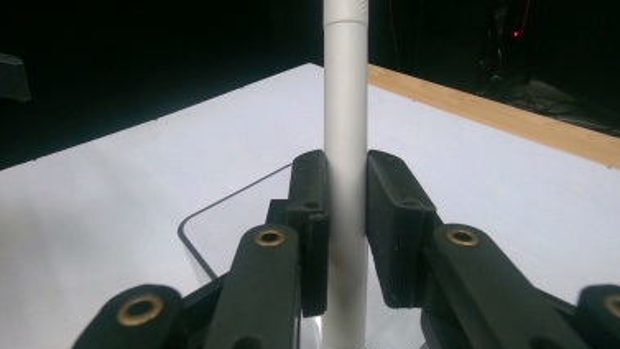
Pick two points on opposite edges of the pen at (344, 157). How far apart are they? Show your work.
Actual span: about 1.0 cm
Opposite edges: (325, 157), (365, 158)
Span in the image = sqrt((365 - 325)^2 + (158 - 157)^2) = 40 px
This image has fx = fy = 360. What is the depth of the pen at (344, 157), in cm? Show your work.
Distance from the camera = focal length * actual span / span in the image = 360 * 1.0 / 40 = 9.0 cm
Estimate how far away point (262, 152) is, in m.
0.365
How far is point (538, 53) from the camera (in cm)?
167.9
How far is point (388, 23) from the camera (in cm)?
136.6
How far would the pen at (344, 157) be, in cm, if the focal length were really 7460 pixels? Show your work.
Distance from the camera = focal length * actual span / span in the image = 7460 * 1.0 / 40 = 186.5 cm
